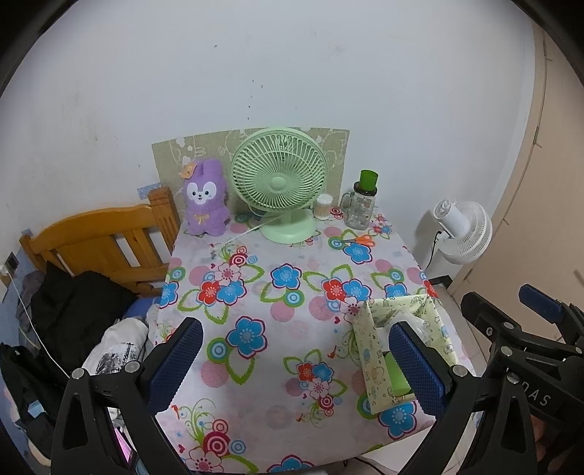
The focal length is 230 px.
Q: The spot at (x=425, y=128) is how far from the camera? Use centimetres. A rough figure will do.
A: 61
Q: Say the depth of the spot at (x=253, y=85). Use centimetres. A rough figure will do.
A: 46
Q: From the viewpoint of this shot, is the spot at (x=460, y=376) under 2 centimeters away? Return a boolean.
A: False
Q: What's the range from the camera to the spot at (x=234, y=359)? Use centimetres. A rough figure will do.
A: 40
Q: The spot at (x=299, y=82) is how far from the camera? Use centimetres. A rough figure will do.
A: 47
